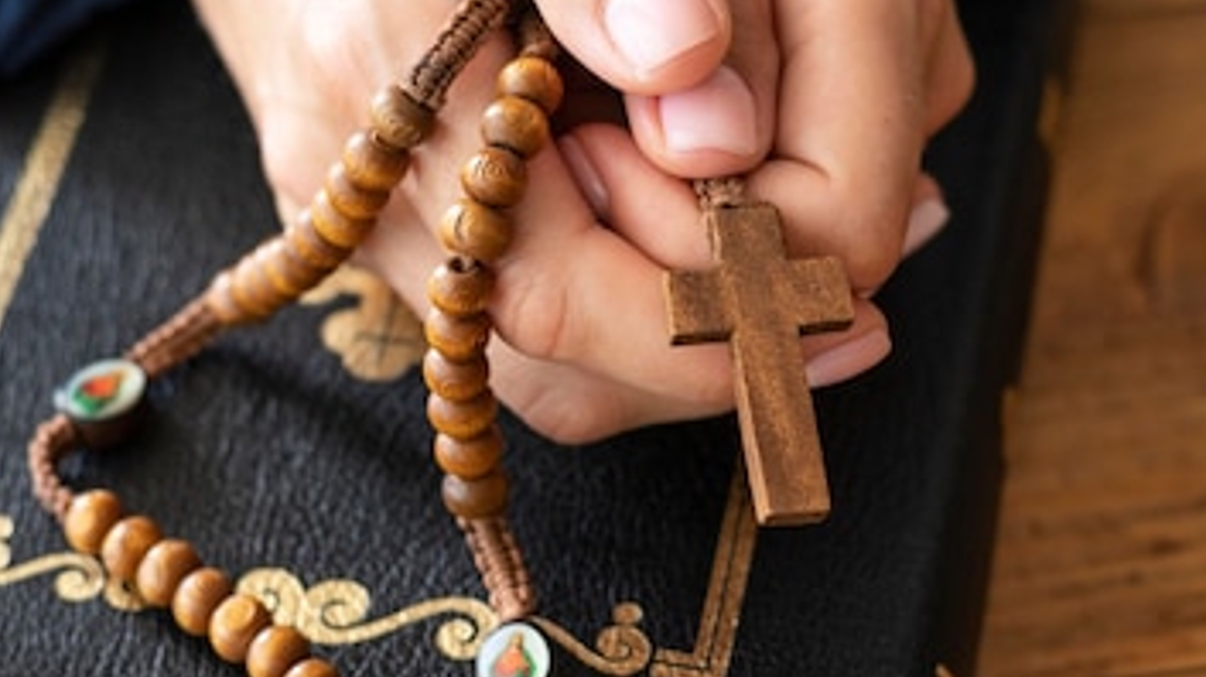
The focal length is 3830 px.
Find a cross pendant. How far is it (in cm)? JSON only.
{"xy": [763, 347], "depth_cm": 48.6}
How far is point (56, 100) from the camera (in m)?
0.587
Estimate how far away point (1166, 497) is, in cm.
56.5
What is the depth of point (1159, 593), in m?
0.555
